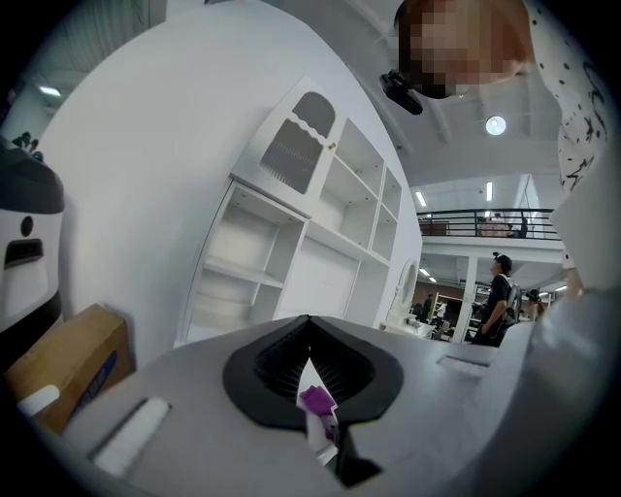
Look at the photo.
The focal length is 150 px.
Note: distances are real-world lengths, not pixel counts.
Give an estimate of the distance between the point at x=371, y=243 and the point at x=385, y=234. Somewhere around 0.322 m.
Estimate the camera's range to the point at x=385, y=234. Roughly 0.977 m from the viewpoint.
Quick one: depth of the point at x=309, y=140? Its depth is about 0.482 m.
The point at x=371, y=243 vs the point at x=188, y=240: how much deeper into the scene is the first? It's 0.257 m farther away.
